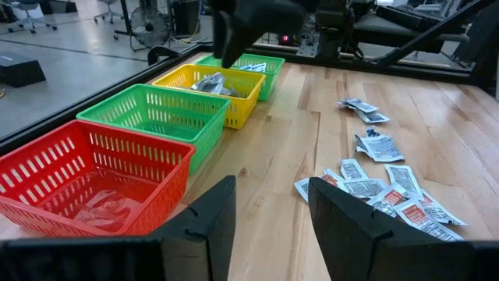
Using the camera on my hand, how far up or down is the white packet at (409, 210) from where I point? down: 10.7 cm
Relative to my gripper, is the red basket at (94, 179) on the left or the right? left
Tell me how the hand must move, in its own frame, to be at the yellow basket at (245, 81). left: 2.4 cm / up: 0.2 cm / forward: 39.8 cm
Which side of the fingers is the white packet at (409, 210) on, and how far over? right: 16.3 cm
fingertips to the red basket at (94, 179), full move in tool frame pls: left: 19.8 cm / down: 8.7 cm / forward: 16.9 cm
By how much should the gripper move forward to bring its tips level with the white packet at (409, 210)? 13.7 cm
